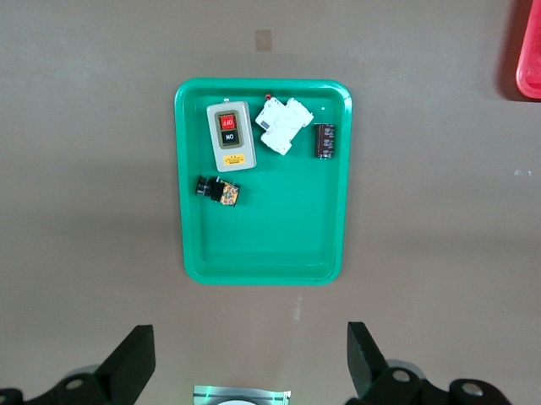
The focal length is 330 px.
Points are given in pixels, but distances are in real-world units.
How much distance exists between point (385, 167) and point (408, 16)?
0.22 m

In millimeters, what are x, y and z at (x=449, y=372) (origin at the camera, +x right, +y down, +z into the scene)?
(352, 333, 648)

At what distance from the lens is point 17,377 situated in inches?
25.13

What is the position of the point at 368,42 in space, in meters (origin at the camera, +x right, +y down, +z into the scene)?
(0.143, -0.245, 0.486)

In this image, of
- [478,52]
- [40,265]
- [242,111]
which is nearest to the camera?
[242,111]

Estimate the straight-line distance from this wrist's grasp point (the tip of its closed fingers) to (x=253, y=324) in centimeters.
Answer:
47.6

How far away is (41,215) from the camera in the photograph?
0.55 metres

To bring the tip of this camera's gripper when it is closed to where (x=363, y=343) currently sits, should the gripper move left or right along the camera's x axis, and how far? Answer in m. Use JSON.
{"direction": "right", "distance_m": 0.045}

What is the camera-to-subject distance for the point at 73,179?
535 millimetres

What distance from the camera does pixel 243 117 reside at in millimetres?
464

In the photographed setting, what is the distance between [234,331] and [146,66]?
47.9 cm

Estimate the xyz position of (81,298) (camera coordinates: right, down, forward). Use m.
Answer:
(-0.350, 0.168, 0.593)

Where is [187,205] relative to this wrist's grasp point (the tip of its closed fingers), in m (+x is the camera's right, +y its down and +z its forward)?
(-0.126, -0.063, 0.355)

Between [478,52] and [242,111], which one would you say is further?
[478,52]

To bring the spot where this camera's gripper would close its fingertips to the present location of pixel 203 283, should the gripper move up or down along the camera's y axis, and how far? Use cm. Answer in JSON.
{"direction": "down", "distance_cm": 7.0}

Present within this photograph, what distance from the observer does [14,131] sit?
20.18 inches

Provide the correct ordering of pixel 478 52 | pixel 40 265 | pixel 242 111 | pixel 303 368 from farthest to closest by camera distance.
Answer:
pixel 303 368
pixel 40 265
pixel 478 52
pixel 242 111

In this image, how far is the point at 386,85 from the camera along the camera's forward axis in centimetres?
50.2

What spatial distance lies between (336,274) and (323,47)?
0.36 meters

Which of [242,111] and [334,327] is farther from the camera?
[334,327]

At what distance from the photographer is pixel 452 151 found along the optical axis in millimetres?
531

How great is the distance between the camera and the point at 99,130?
514 mm

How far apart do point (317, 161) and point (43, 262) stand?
51.0cm

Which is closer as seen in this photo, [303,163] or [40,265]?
[303,163]

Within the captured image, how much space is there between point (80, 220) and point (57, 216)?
0.04m

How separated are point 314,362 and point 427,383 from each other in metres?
0.59

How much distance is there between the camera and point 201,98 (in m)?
0.49
